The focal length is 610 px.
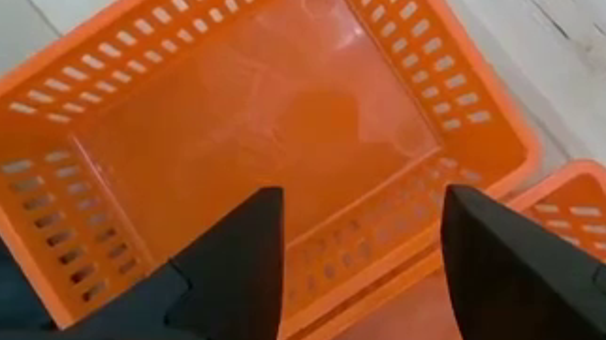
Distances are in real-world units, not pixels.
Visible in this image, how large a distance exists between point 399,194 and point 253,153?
5.9 centimetres

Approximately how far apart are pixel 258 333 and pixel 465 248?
0.033 meters

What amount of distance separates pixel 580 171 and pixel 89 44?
6.00 inches

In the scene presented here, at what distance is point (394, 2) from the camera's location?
20.1 centimetres

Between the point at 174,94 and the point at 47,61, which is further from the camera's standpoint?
the point at 174,94

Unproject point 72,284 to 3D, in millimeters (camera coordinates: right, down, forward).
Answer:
(-71, 35, 194)

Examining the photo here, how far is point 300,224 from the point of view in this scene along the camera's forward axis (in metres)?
0.242

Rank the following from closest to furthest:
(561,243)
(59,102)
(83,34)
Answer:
(561,243)
(83,34)
(59,102)

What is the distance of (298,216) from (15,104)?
0.109 m

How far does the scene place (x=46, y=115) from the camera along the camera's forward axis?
21.5 cm

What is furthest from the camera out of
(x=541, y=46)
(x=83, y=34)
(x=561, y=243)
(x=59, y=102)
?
(x=541, y=46)

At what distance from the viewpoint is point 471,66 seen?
0.177m

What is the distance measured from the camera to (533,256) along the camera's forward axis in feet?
0.255

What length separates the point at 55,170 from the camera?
0.736ft

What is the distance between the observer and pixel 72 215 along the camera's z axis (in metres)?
0.217

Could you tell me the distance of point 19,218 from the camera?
0.618 ft

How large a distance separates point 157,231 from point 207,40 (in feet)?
0.255

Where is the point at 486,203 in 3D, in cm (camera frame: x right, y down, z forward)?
(2.9, 0.5, 9.7)

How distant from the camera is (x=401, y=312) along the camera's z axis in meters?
0.246

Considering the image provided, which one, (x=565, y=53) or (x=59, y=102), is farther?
(x=565, y=53)

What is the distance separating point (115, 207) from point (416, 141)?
0.120 m

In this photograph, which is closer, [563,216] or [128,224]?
[563,216]

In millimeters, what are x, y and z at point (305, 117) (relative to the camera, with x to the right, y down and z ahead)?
(1, -21, 239)
